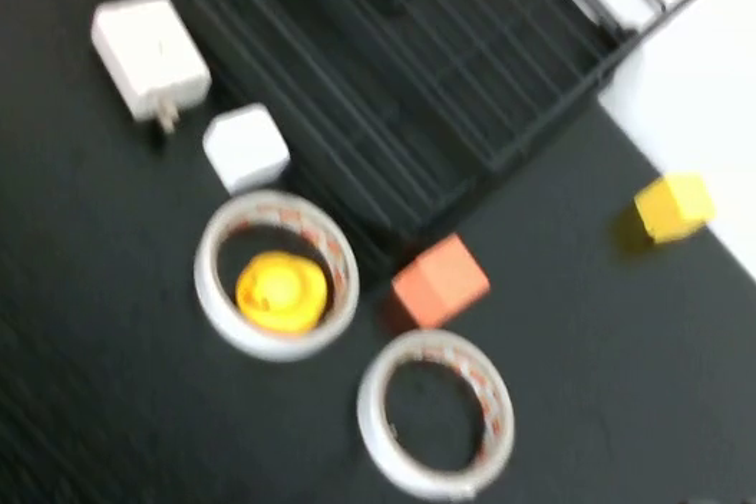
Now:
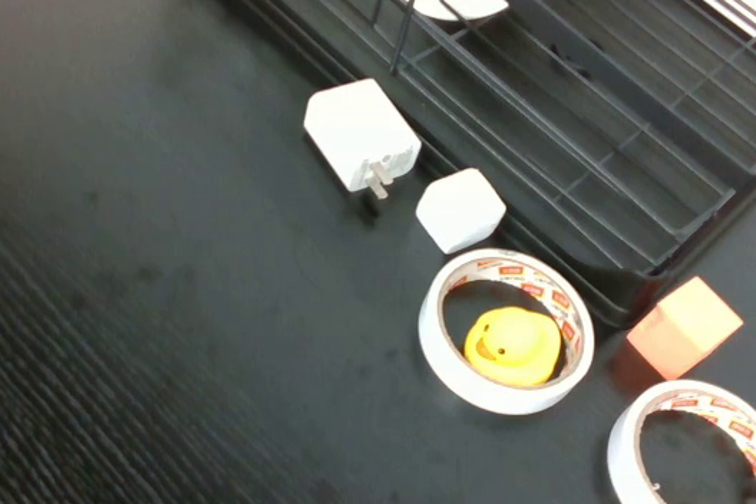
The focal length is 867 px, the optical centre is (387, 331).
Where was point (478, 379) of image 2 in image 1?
[244, 327]
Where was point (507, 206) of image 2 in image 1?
[291, 149]
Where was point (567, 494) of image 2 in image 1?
[318, 433]
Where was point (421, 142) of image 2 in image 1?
[211, 74]
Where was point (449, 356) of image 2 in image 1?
[219, 303]
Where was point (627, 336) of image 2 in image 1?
[392, 286]
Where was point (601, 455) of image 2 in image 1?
[354, 398]
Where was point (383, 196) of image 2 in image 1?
[169, 128]
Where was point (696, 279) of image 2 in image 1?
[455, 239]
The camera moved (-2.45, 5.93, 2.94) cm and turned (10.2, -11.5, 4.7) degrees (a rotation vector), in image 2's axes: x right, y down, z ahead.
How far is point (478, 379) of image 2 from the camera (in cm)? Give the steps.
Same point in image 1: (244, 327)
Lens distortion: small
Corrected for the turn = (244, 327) rotated by (-10.2, 11.5, -4.7) degrees = (425, 487)
Disparity in y = 487 - 379 = 108 px
Pixels from centre = 487 - 331 = 156 px
Depth = (focal length * move down - pixels from centre * move ahead) / disparity = (867 * 5.93 - 156 * 2.94) / 108 = (5141.31 - 458.64) / 108 = 4682.67 / 108 = 43.4 cm
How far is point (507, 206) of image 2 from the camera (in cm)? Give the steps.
Same point in image 1: (291, 149)
Lens distortion: small
Corrected for the turn = (291, 149) rotated by (-10.2, 11.5, -4.7) degrees = (458, 308)
Disparity in y = 308 - 206 = 102 px
Pixels from centre = 308 - 331 = -23 px
Depth = (focal length * move down - pixels from centre * move ahead) / disparity = (867 * 5.93 - (-23) * 2.94) / 102 = (5141.31 - (-67.62)) / 102 = 5208.93 / 102 = 51.1 cm
